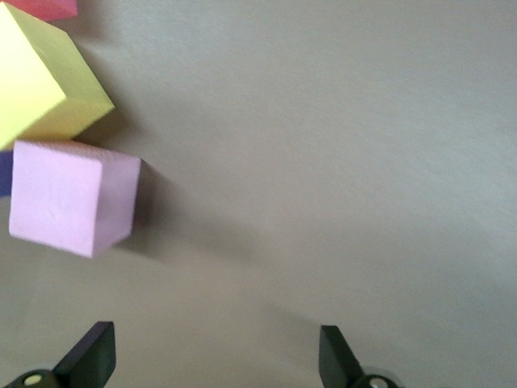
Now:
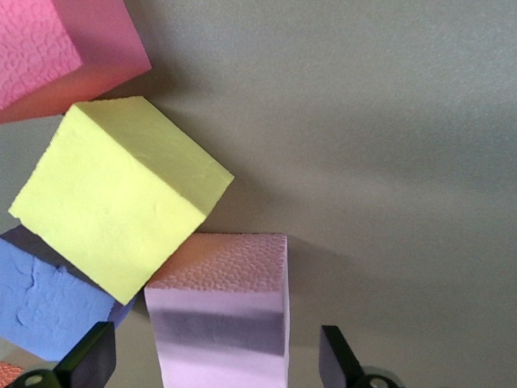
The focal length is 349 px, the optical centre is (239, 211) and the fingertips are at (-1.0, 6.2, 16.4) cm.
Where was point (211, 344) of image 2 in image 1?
[50, 195]
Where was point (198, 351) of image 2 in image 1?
[40, 199]
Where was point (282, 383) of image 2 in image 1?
[91, 236]
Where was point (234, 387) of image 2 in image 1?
[58, 234]
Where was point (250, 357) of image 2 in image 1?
[74, 212]
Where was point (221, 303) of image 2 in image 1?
[62, 162]
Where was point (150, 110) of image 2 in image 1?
[65, 39]
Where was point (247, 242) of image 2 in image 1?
[108, 151]
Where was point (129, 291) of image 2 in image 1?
[3, 138]
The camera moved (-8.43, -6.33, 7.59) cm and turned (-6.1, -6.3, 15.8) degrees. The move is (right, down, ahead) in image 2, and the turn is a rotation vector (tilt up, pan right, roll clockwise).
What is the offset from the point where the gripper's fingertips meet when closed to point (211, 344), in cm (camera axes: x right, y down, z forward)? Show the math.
In image 1: (50, 195)
Lens distortion: small
With the camera's turn undone = (50, 195) rotated by (6.1, 6.3, -15.8) degrees = (94, 204)
Parallax in y = 204 − 344 = -140 px
Pixels from centre = 204 − 211 = -7 px
Depth = (focal length × move down − pixels from centre × move ahead) ÷ parallax = (349 × (-6.33) − (-7) × 7.59) ÷ (-140) = (-2209.17 − (-53.13)) ÷ (-140) = -2156.04 ÷ (-140) = 15.4 cm
Right of the camera = (x − centre x) × depth ÷ focal length = (211 − 239) × 15.4 ÷ 349 = -1.2 cm
Down from the camera = (y − centre y) × depth ÷ focal length = (344 − 211) × 15.4 ÷ 349 = 5.9 cm
Offset = (right, down, depth) − fingertips = (-1.2, 5.9, 15.4) − (-1.0, 6.2, 16.4) = (-0.2, -0.3, -1.0) cm
Between the fingers? yes
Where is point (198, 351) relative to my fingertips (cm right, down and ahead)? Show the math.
In image 1: (40, 199)
Lens distortion: small
With the camera's turn undone = (40, 199) rotated by (6.1, 6.3, -15.8) degrees = (86, 211)
Parallax in y = 211 − 351 = -140 px
Pixels from centre = 211 − 211 = 0 px
Depth = (focal length × move down − pixels from centre × move ahead) ÷ parallax = (349 × (-6.33) − 0 × 7.59) ÷ (-140) = (-2209.17 − 0) ÷ (-140) = -2209.17 ÷ (-140) = 15.8 cm
Right of the camera = (x − centre x) × depth ÷ focal length = (198 − 239) × 15.8 ÷ 349 = -1.9 cm
Down from the camera = (y − centre y) × depth ÷ focal length = (351 − 211) × 15.8 ÷ 349 = 6.3 cm
Offset = (right, down, depth) − fingertips = (-1.9, 6.3, 15.8) − (-1.0, 6.2, 16.4) = (-0.9, 0.1, -0.6) cm
Between the fingers? yes
